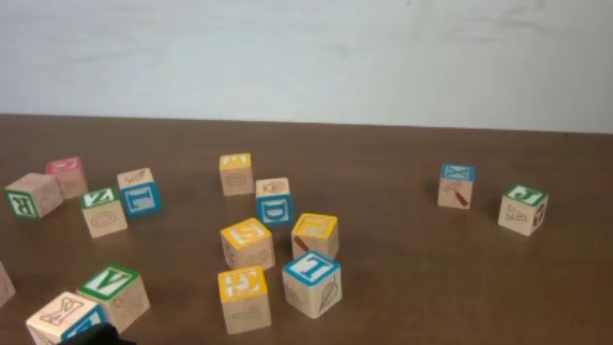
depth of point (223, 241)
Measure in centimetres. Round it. Looks like 38 centimetres.
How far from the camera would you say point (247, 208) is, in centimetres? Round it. The depth is 46 centimetres.
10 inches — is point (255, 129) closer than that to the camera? No
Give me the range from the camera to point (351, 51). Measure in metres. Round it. Point (351, 51) sits about 0.59 metres away.
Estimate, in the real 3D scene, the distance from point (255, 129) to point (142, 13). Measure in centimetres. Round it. Somewhere around 20 centimetres.
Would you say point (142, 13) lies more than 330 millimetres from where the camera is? Yes
